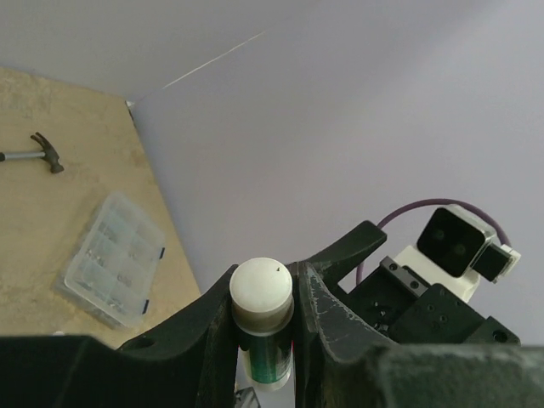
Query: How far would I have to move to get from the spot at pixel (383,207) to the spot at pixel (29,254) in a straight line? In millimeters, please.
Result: 605
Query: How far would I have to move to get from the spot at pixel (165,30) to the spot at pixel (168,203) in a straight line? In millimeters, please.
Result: 387
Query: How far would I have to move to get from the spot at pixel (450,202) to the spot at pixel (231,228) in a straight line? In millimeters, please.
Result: 470
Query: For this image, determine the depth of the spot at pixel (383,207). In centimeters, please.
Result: 73.5
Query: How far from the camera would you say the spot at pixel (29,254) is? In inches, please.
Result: 20.2
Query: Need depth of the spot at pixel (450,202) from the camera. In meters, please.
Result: 0.690
